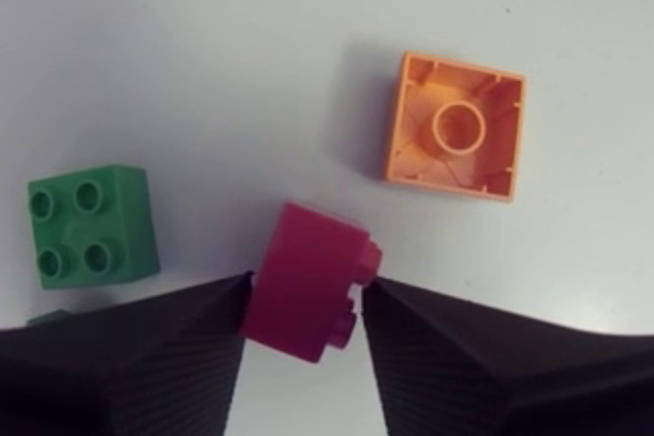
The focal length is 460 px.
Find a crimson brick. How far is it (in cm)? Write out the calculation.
Position in the image: (309, 285)
Opposite edges: (260, 266), (355, 303)
Span in the image = sqrt((355 - 260)^2 + (303 - 266)^2) = 102 px
Real span: about 2.2 cm
Distance from the camera = focal length * real span / span in the image = 460 * 2.2 / 102 = 9.9 cm
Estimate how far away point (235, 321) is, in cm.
9.3
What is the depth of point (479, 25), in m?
0.128
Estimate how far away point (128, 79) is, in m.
0.134
